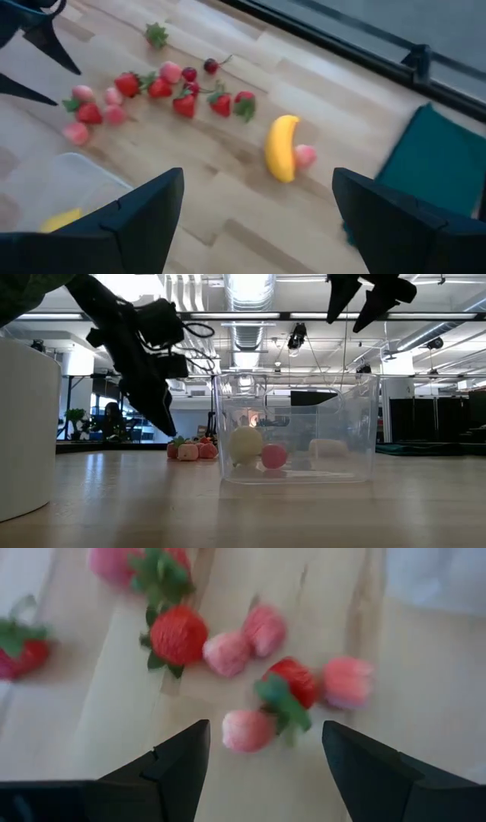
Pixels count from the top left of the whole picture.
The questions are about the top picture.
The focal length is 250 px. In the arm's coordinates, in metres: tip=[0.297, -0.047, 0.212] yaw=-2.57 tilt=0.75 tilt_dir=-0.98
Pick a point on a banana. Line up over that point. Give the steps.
Banana: pixel (281, 147)
Spot straight below the gripper: (252, 217)
Gap right in the image ≈ 0.037 m
Gap up in the image ≈ 0.085 m
Image right, in the arm's axes = (cos(yaw), sin(yaw)) = (cos(-2.57), sin(-2.57)) = (-0.841, -0.541)
Image up, in the arm's axes = (-sin(yaw), cos(yaw)) = (0.541, -0.841)
Move = gap right × image right + gap up × image up = 0.037 × (-0.841, -0.541) + 0.085 × (0.541, -0.841) = (0.015, -0.092) m
Target = tip + move = (0.297, -0.047) + (0.015, -0.092) = (0.312, -0.139) m
Length of the move = √(0.015² + (-0.092)²) = 0.093 m
Already lined up (within 0.02 m)? 0.093 ≥ 0.02, so no
